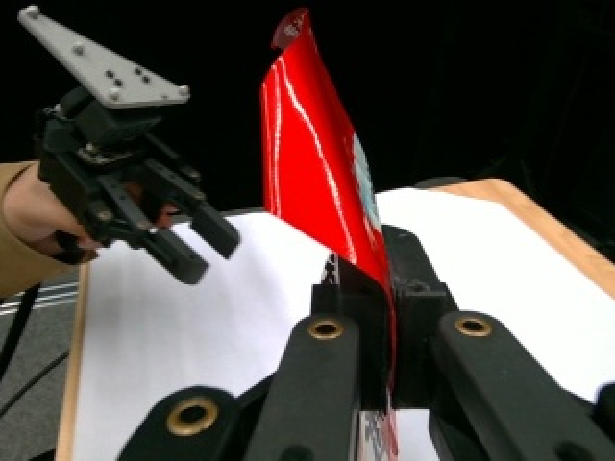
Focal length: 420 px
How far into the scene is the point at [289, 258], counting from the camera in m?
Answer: 0.459
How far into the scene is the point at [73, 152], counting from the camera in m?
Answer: 0.270
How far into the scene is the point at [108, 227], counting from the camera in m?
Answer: 0.258
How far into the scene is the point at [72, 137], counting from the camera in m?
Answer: 0.270
